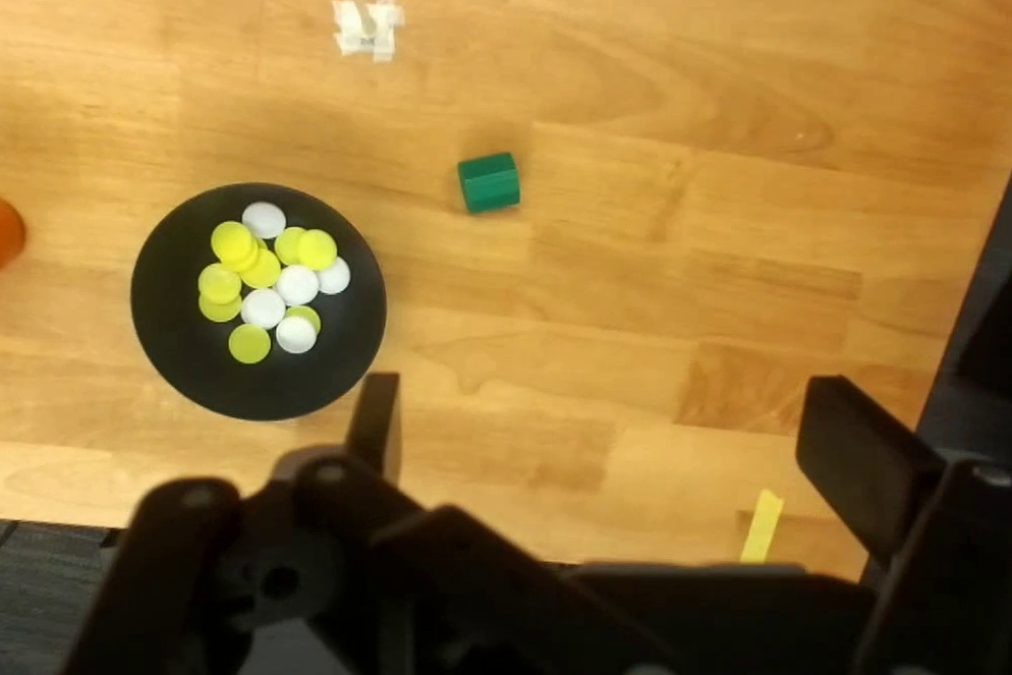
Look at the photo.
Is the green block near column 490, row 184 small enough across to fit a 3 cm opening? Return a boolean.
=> False
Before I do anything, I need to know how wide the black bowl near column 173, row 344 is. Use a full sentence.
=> The real-world width of the black bowl near column 173, row 344 is close to 17.1 cm.
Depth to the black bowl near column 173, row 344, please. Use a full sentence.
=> The camera's distance to the black bowl near column 173, row 344 comes out to 53.2 cm.
